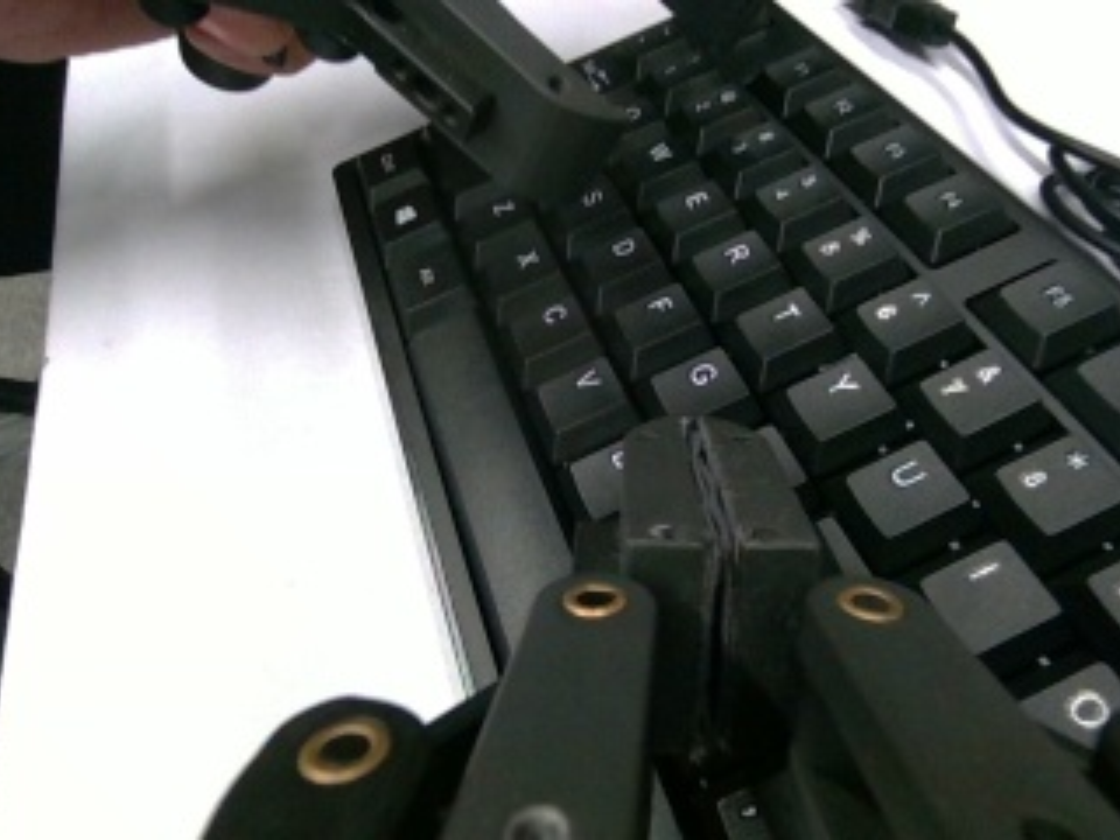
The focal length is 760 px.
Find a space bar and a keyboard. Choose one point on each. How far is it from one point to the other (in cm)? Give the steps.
Space bar: pixel (516, 551), depth ~ 12.6 cm
Keyboard: pixel (796, 281), depth ~ 14.8 cm
Gap in the image plane ~ 7.1 cm
Depth gap = 14.8 - 12.6 = 2.2 cm
Total distance = sqrt(gap in the image plane**2 + depth gap**2) = sqrt(7.1**2 + 2.2**2) = 7.4 cm
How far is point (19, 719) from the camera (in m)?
0.14
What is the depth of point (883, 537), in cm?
11.1
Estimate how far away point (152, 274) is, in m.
0.22
